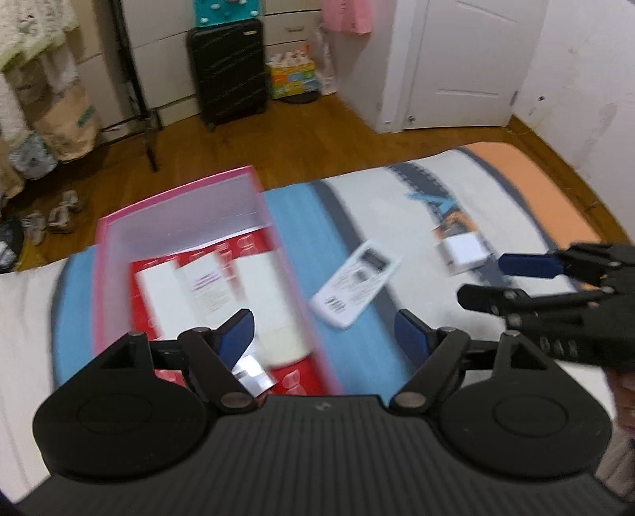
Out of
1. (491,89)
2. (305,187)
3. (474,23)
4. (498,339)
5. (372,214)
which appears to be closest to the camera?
(498,339)

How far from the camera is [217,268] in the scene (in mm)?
349

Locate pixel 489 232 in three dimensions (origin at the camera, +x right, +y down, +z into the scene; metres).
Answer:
(0.269, -0.022, 0.421)

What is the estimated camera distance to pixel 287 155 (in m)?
1.23

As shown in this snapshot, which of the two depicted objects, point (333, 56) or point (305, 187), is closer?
point (305, 187)

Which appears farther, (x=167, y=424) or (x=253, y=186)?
(x=253, y=186)

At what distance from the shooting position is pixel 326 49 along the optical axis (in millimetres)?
1374

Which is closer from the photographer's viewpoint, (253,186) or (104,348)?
(104,348)

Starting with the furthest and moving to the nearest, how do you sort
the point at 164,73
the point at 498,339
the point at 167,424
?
1. the point at 164,73
2. the point at 498,339
3. the point at 167,424

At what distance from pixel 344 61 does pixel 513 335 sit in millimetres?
1625

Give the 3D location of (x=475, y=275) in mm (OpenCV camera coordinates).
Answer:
(215, 41, 374)

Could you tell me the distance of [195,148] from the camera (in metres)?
1.25

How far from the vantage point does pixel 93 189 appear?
1.08m

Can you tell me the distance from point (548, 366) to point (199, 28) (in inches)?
57.93

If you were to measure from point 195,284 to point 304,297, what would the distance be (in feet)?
0.44

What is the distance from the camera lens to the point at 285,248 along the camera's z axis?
400mm

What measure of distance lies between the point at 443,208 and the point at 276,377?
35.3cm

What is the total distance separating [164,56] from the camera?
1068 millimetres

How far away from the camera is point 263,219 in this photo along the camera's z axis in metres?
0.37

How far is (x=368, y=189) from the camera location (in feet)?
1.58

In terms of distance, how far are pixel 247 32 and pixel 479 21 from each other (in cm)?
108.1

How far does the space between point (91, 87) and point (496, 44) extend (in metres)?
2.09

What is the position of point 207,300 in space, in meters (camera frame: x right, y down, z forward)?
(-0.133, 0.063, 0.324)
